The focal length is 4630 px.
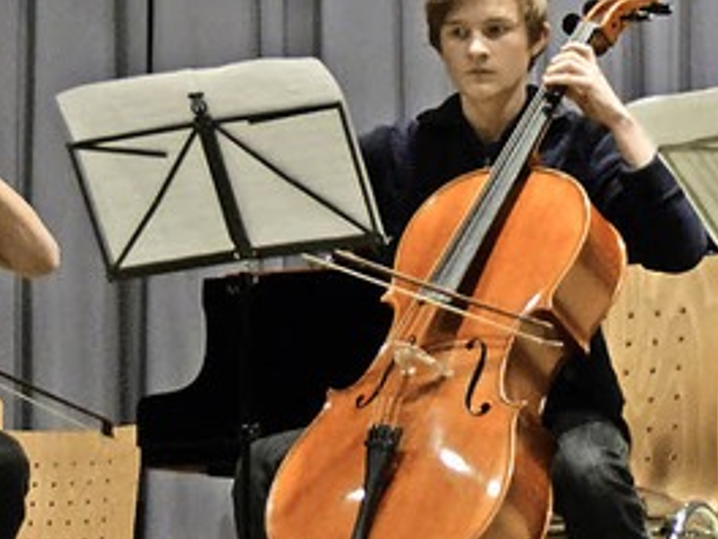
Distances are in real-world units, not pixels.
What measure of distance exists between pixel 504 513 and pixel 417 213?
3.66 ft

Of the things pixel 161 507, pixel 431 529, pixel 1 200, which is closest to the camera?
pixel 431 529

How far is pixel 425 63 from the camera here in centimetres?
1045

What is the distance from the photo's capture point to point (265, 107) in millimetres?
6202

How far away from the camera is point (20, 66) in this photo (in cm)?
1100

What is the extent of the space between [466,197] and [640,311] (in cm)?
105

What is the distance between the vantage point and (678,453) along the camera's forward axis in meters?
7.41

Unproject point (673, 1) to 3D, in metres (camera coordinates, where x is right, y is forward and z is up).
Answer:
(0.70, 10.24, 0.59)

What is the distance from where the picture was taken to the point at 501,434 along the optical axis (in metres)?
6.05

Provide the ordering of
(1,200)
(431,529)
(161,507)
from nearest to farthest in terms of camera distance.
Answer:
(431,529)
(1,200)
(161,507)

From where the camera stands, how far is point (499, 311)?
6.30m

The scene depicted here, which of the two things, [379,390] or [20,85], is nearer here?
[379,390]

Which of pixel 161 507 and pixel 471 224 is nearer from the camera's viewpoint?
pixel 471 224

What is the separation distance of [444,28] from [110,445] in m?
1.87

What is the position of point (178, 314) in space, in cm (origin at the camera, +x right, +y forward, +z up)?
(-41, 1066, -10)

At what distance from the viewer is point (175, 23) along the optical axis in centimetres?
1077

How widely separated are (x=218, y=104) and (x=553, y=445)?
2.16ft

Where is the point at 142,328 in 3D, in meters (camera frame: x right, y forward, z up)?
(-0.50, 10.76, -0.14)

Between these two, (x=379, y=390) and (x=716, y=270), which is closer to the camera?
(x=379, y=390)

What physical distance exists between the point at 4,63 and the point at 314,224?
469cm

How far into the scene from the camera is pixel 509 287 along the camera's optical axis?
644cm

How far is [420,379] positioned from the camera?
6.33 metres

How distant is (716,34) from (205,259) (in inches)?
151
